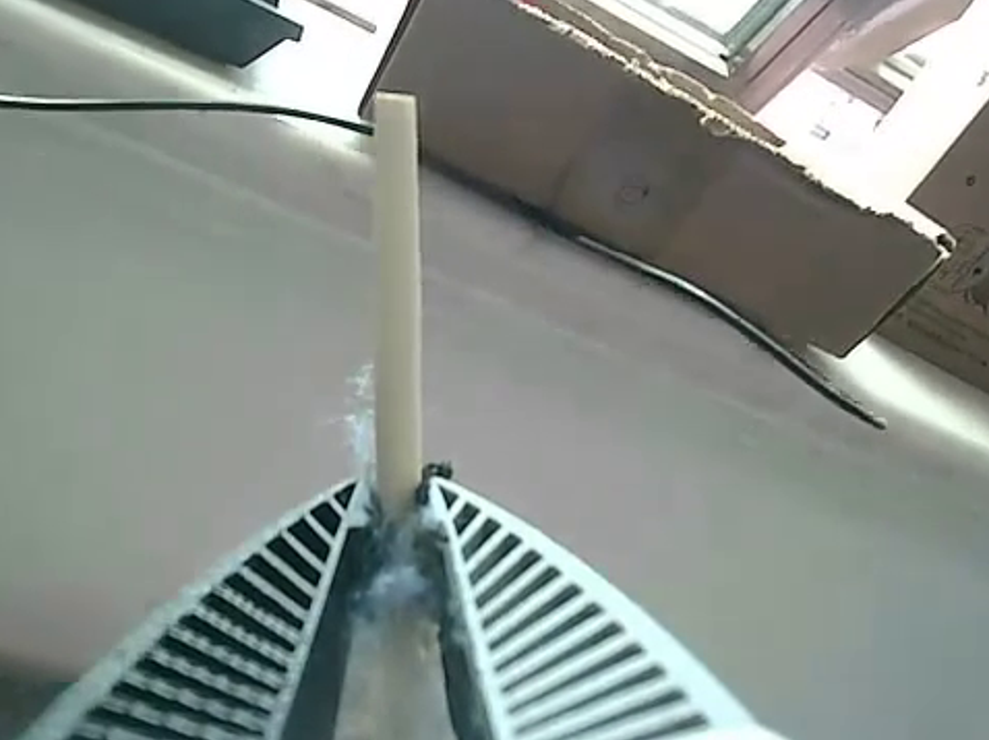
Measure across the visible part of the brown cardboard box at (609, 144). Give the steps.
True size: about 17.9 cm
Edges: (396, 36), (906, 295)
Size in the image = sqrt((906 - 396)^2 + (295 - 36)^2) = 572 px
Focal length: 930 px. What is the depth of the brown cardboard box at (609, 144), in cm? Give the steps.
Distance = focal length * true size / size in the image = 930 * 17.9 / 572 = 29.1 cm
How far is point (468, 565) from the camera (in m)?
0.110
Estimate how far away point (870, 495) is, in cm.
38.3
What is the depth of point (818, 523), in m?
0.391
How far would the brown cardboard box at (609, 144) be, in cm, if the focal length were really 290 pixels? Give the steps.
Distance = focal length * true size / size in the image = 290 * 17.9 / 572 = 9.1 cm
